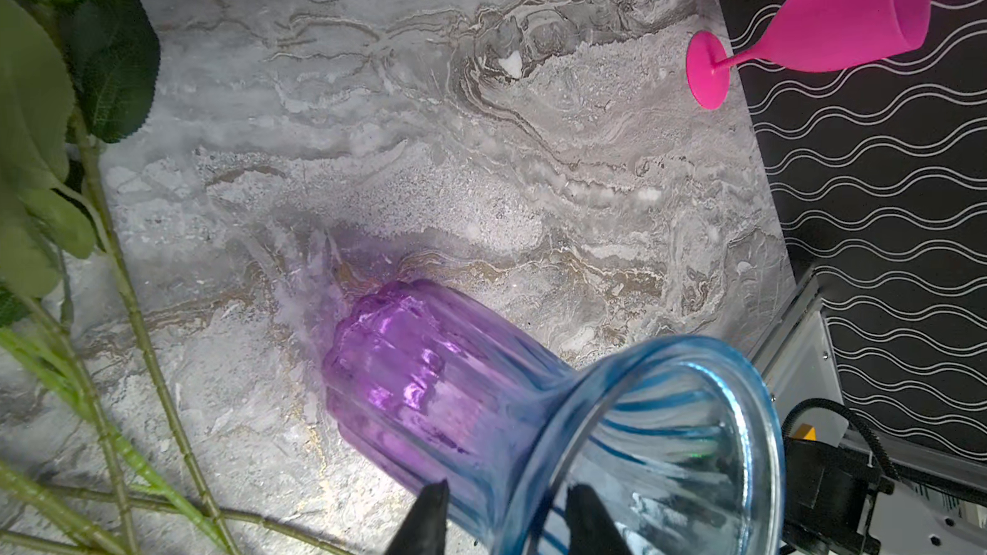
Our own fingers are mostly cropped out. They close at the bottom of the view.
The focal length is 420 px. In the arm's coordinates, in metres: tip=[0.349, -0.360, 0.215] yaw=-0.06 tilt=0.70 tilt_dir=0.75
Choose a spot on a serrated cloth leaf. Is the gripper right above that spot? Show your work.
Serrated cloth leaf: at (27, 93)
Going straight down, the gripper lands at: (346, 370)
Offset right in the picture ≈ -0.122 m
Offset up in the picture ≈ 0.116 m
Picture right, in the arm's axes = (cos(yaw), sin(yaw)) = (cos(-0.06), sin(-0.06)) = (0.998, -0.060)
Picture up, in the arm's axes = (-sin(yaw), cos(yaw)) = (0.060, 0.998)
Move = offset right × picture right + offset up × picture up = -0.122 × (0.998, -0.060) + 0.116 × (0.060, 0.998) = (-0.115, 0.123) m
New position = tip + move = (0.349, -0.360) + (-0.115, 0.123) = (0.234, -0.237) m
Distance to move = √((-0.115)² + 0.123²) = 0.168 m
Lined up (within 0.02 m)? 0.168 ≥ 0.02, so no
